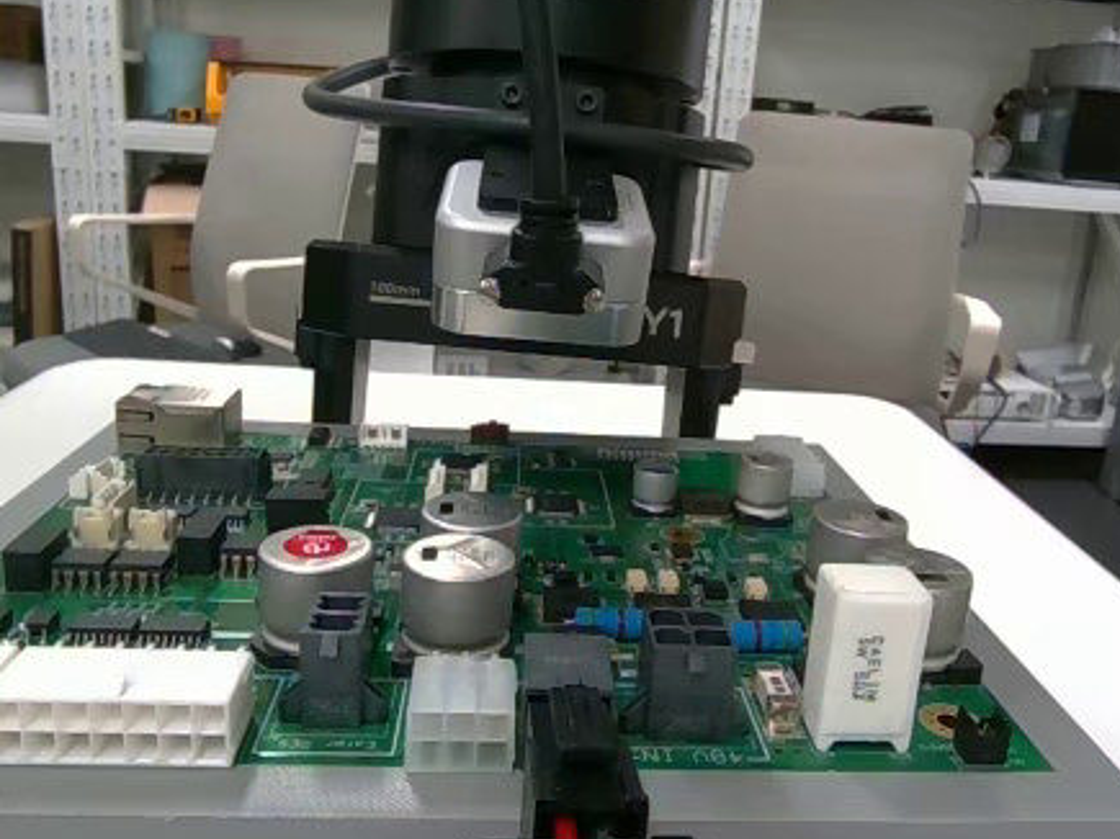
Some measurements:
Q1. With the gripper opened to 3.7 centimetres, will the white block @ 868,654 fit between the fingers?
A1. Yes.

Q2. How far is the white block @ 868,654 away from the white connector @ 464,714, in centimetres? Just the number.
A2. 5.7

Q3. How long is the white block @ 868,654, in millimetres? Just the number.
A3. 26

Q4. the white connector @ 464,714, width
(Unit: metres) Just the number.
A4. 0.014

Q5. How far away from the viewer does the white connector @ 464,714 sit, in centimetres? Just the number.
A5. 13.5

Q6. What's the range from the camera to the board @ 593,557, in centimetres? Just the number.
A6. 20.6

